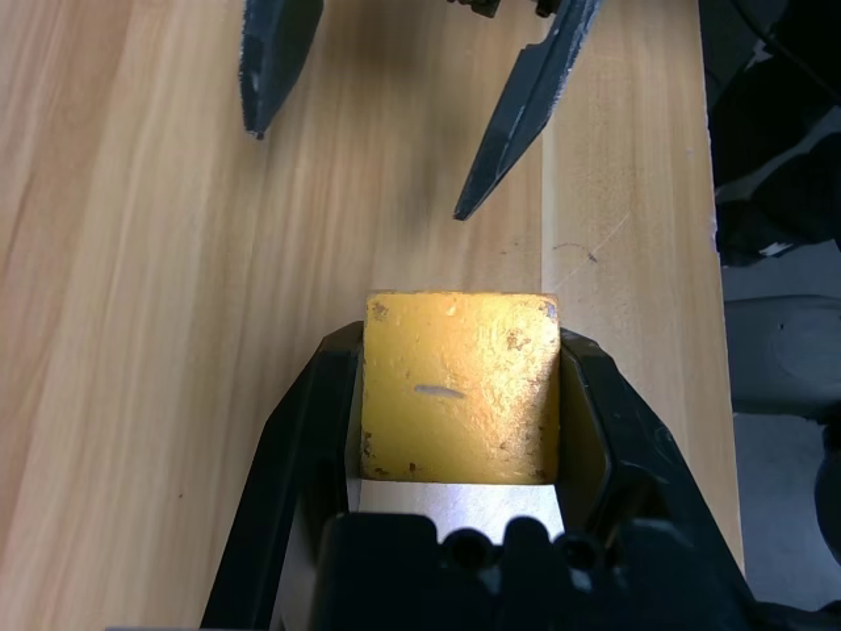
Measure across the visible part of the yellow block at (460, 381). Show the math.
Physical size ≈ 3.9 cm
Edge pixels: (459, 481), (461, 293)
Size in pixels = √((461 − 459)² + (481 − 293)²) = 188 px
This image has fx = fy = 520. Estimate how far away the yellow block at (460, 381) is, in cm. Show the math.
Depth = focal length × physical size / size in pixels = 520 × 3.9 / 188 = 10.8 cm
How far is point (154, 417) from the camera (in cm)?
22.1
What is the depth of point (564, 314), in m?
0.242
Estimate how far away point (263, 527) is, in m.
0.068
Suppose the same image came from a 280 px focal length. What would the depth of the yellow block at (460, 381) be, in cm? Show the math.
Depth = focal length × physical size / size in pixels = 280 × 3.9 / 188 = 5.8 cm
